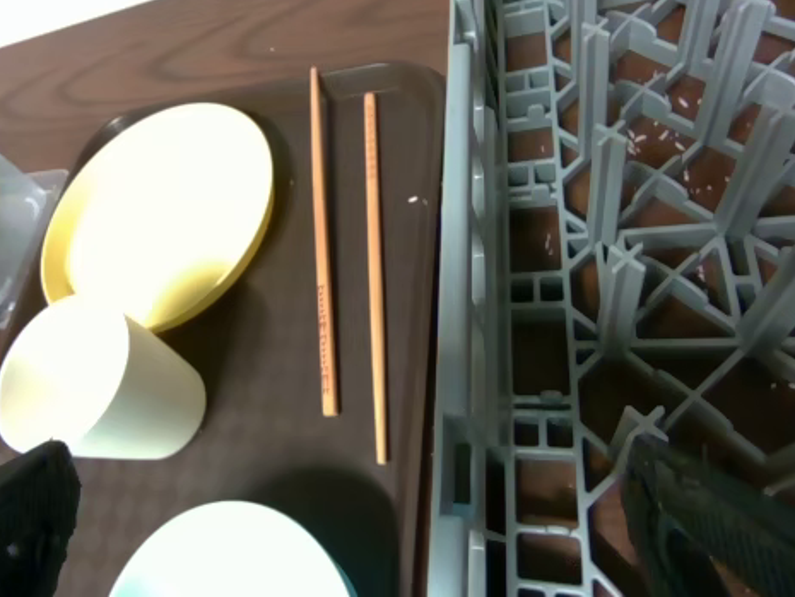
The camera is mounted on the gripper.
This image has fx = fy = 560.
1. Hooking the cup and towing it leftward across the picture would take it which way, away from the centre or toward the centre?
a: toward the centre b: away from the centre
b
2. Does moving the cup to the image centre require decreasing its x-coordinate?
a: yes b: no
b
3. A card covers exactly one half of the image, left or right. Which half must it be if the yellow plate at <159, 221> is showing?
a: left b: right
b
